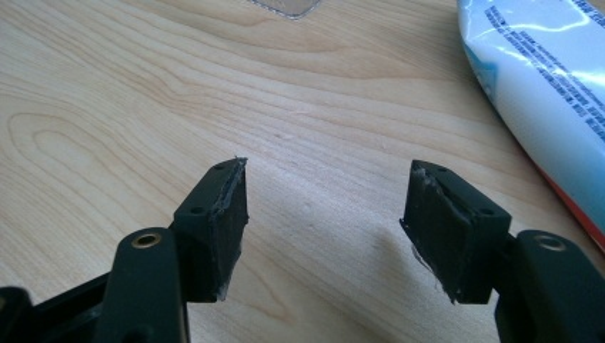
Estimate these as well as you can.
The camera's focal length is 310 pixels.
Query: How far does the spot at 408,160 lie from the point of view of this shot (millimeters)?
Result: 136mm
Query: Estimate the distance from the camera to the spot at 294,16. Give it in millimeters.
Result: 188mm
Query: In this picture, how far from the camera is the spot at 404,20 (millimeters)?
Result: 183mm
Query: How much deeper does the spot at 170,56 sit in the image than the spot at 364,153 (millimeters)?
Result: 39mm
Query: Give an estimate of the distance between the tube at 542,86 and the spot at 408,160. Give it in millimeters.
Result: 56mm
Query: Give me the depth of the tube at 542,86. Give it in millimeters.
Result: 116mm
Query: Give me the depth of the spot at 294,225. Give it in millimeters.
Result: 125mm
